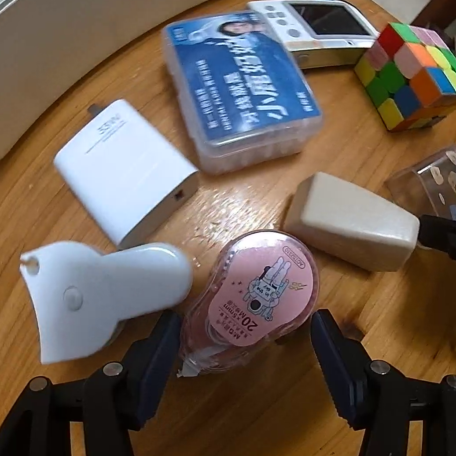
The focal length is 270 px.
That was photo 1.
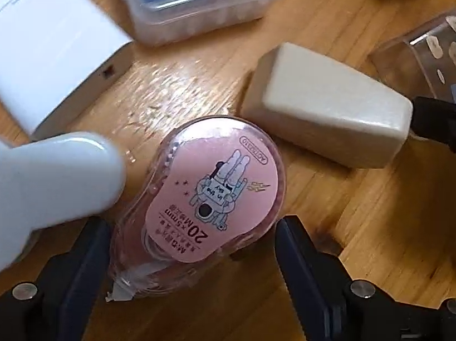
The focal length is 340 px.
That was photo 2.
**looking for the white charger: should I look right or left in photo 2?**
Left

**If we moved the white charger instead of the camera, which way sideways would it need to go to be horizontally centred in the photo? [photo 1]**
Right

